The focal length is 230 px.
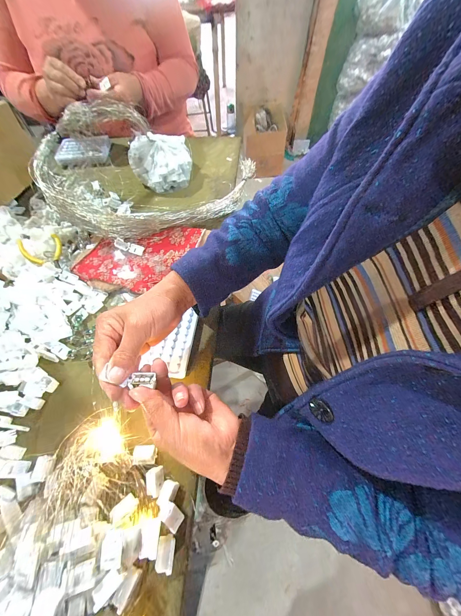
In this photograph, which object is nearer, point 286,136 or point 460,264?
point 460,264

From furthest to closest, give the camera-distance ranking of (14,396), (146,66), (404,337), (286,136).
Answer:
(286,136), (146,66), (14,396), (404,337)

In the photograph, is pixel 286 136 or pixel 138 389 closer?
pixel 138 389

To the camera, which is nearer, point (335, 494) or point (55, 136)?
point (335, 494)

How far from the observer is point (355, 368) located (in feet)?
0.614

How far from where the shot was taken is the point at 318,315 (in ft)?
0.923

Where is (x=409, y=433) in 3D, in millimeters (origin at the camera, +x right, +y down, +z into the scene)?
(123, 86, 161)

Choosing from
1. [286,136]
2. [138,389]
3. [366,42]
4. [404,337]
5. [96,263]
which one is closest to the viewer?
[404,337]

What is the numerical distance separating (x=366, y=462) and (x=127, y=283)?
1.300 ft

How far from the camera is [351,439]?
0.654 ft

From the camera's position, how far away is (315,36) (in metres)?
1.253

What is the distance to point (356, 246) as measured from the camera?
6.90 inches

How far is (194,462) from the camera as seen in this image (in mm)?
215

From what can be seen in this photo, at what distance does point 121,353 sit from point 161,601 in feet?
0.819

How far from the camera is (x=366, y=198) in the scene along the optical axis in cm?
15.7

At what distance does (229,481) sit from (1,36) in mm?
1127

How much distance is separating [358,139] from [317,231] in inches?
3.06

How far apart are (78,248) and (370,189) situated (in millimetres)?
501

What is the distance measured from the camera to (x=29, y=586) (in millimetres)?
189

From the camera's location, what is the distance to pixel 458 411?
0.143 metres

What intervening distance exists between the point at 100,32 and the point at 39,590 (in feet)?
3.482

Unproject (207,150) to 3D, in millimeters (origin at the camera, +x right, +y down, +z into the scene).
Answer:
(-66, -434, 622)

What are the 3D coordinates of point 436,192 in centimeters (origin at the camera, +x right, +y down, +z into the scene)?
(12.6, -7.1, 14.1)
